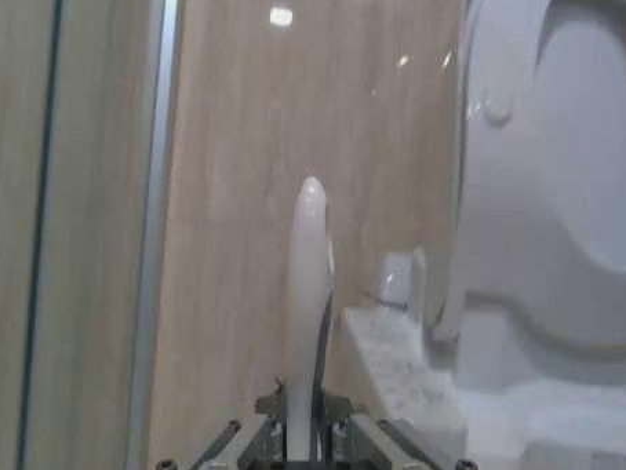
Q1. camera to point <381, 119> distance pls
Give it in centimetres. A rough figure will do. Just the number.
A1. 85

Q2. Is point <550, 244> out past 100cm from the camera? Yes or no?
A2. no

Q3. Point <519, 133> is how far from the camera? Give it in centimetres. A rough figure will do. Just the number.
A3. 51

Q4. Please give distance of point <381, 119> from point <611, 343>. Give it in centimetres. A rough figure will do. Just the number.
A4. 46

